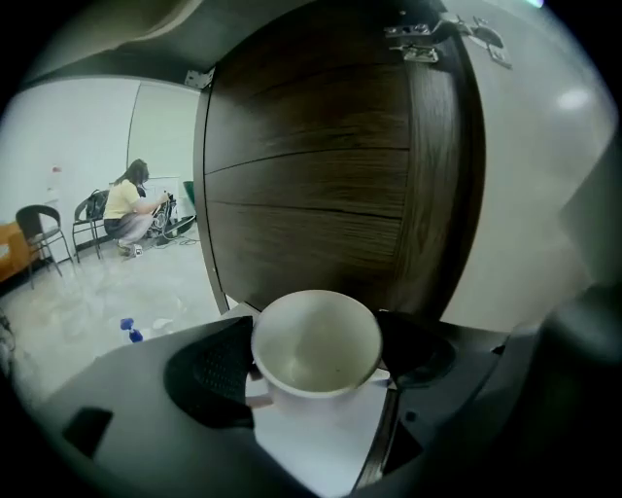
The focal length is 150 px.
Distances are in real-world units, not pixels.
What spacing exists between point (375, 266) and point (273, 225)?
5.25 inches

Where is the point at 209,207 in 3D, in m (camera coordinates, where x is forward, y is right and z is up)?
(0.272, -0.223, 0.082)

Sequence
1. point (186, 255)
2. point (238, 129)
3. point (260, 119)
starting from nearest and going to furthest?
point (260, 119) < point (238, 129) < point (186, 255)

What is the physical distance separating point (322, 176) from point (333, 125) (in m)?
0.052

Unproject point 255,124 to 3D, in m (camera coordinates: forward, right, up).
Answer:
(0.161, -0.080, 0.168)

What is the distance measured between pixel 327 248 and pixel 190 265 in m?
1.101

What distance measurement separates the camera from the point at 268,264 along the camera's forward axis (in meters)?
0.216

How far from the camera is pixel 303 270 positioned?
7.25 inches

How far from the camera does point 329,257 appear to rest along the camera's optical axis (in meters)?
0.160

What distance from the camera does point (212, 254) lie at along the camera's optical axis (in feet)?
1.040

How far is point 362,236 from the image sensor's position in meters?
0.136

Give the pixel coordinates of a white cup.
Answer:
(316,341)

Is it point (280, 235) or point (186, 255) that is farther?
point (186, 255)

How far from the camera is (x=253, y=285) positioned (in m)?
0.257

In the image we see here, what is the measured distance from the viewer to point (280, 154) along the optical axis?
155mm

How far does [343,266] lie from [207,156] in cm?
33.3

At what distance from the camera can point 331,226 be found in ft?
0.488

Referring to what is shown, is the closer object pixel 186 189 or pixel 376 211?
pixel 376 211
